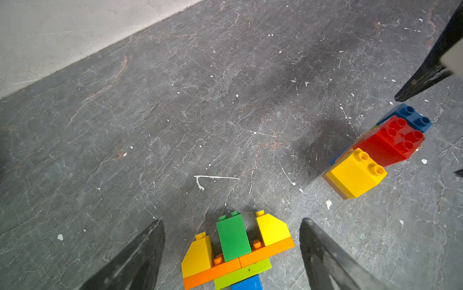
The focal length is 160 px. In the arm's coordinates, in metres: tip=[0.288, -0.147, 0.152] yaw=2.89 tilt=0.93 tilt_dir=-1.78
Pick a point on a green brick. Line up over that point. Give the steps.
Green brick: at (230, 227)
Where the gripper would land: (236, 227)
Offset right in the picture ≈ -0.007 m
Offset up in the picture ≈ 0.001 m
Picture right, in the arm's axes = (cos(yaw), sin(yaw)) = (cos(2.89), sin(2.89)) = (-0.969, 0.249)
Picture up, in the arm's axes = (-sin(yaw), cos(yaw)) = (-0.249, -0.969)
Move = offset right · picture right + offset up · picture up = -0.007 · (-0.969, 0.249) + 0.001 · (-0.249, -0.969) = (0.007, -0.003) m
Target = tip + move = (0.288, -0.147) + (0.007, -0.003) = (0.295, -0.150) m
Length of the move = √(0.007² + (-0.003)²) = 0.008 m
Lined up to begin with (within 0.02 m)? 0.008 < 0.02, so yes
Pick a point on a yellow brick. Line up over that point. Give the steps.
Yellow brick: at (196, 262)
Where the gripper would land: (236, 227)
Offset right in the picture ≈ -0.044 m
Offset up in the picture ≈ -0.031 m
Picture right, in the arm's axes = (cos(yaw), sin(yaw)) = (cos(2.89), sin(2.89)) = (-0.969, 0.249)
Picture up, in the arm's axes = (-sin(yaw), cos(yaw)) = (-0.249, -0.969)
Move = offset right · picture right + offset up · picture up = -0.044 · (-0.969, 0.249) + (-0.031) · (-0.249, -0.969) = (0.050, 0.019) m
Target = tip + move = (0.288, -0.147) + (0.050, 0.019) = (0.338, -0.128) m
Length of the move = √(0.050² + 0.019²) = 0.053 m
Lined up to begin with (within 0.02 m)? 0.053 ≥ 0.02, so no
